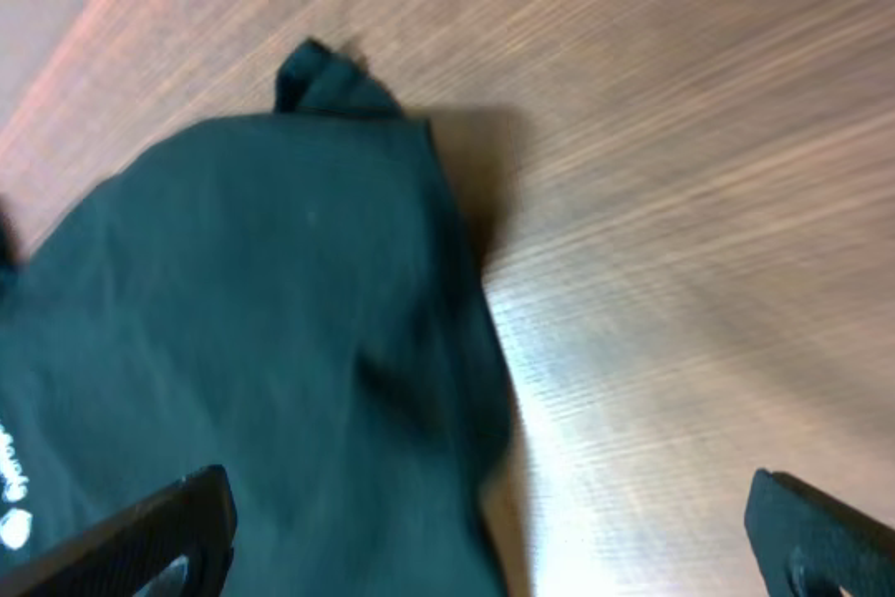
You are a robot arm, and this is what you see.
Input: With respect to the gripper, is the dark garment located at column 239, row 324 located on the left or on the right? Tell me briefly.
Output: Left, that's it.
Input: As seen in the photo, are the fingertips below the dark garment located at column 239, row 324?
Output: Yes.
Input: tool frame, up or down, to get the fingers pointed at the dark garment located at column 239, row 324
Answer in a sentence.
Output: It's down.
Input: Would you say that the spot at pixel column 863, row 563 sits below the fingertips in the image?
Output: Yes.
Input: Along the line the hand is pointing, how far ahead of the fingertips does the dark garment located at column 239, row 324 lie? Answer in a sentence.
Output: The dark garment located at column 239, row 324 is 148 mm ahead.
